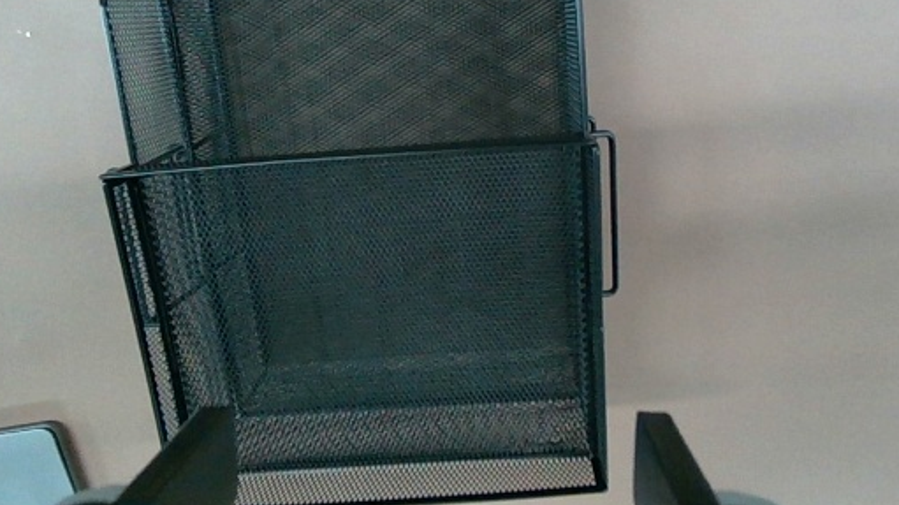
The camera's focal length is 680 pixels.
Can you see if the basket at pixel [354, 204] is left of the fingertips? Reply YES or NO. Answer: YES
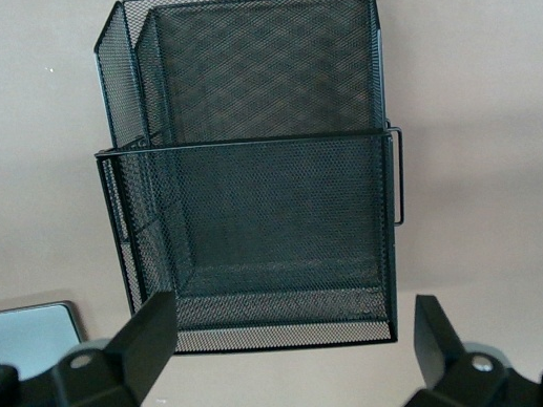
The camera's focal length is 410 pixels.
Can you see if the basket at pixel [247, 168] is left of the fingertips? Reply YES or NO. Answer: YES
